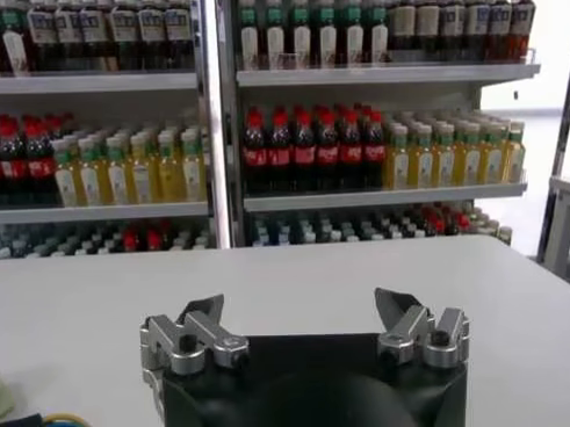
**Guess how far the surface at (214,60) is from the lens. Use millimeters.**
~940 mm

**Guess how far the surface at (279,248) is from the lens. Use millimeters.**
~619 mm

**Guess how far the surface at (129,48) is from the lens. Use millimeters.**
~1071 mm

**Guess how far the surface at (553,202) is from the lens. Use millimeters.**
~1108 mm

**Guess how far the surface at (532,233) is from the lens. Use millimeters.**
~1821 mm

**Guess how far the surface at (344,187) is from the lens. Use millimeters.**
~1182 mm

